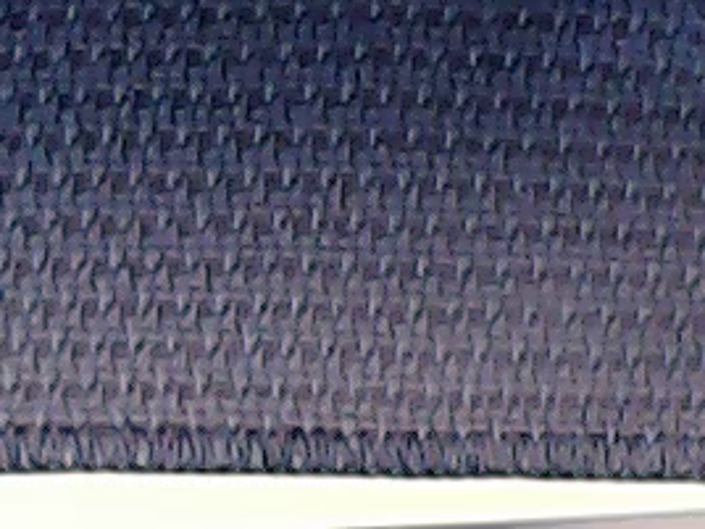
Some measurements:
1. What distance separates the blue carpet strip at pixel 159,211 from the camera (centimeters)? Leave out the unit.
24.6
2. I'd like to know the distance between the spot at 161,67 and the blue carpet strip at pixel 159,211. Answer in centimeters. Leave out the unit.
2.1
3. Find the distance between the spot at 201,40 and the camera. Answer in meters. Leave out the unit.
0.244
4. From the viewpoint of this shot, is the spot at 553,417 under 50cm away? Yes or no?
yes
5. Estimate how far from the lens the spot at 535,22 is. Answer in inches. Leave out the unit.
9.7
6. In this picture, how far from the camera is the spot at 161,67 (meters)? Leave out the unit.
0.244
